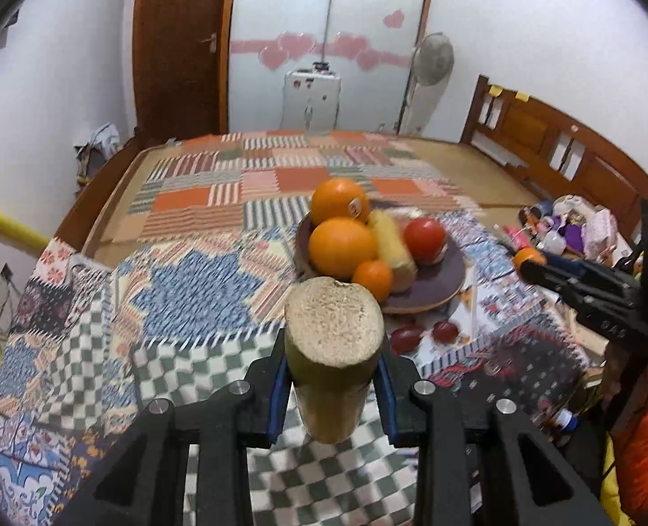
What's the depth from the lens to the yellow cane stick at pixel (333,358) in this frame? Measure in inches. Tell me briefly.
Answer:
It's about 3.2 inches away.
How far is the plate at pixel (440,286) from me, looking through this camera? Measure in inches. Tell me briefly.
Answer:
It's about 10.6 inches away.
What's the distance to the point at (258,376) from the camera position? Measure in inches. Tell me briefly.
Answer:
It's roughly 3.5 inches from the lens.
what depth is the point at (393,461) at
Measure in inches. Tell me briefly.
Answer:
The camera is 6.1 inches from the point at (393,461).
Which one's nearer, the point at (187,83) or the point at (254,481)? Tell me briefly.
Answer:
Looks like the point at (254,481).
